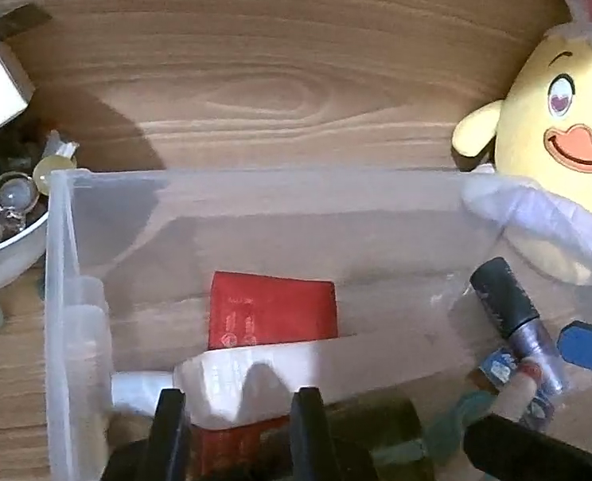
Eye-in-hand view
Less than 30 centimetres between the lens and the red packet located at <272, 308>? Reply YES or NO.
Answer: YES.
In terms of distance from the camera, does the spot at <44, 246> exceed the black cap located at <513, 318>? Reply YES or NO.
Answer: NO.
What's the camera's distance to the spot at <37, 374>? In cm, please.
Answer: 18.8 centimetres.
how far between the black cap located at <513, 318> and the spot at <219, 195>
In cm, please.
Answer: 17.5 centimetres.
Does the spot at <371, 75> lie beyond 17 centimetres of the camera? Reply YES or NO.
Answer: YES.
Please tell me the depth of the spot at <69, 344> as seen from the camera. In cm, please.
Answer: 12.7 centimetres.
